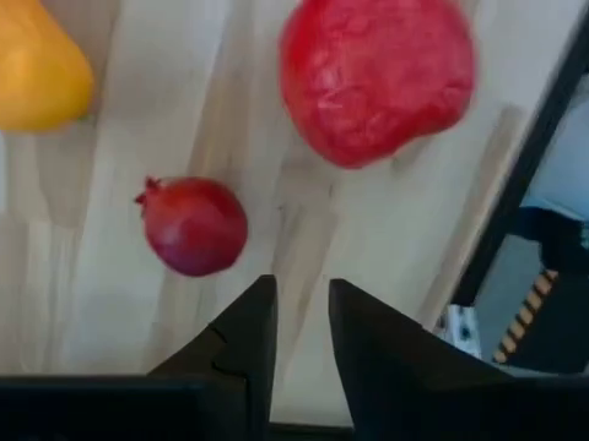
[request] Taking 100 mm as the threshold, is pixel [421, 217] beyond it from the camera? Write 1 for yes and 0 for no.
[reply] 1
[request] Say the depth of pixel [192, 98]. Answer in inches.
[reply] 7.4 in
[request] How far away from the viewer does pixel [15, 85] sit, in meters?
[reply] 0.132 m
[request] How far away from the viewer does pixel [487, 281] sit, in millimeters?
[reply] 275 mm
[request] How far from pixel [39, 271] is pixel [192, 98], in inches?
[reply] 4.6 in
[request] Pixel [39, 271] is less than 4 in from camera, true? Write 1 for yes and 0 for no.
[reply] 0
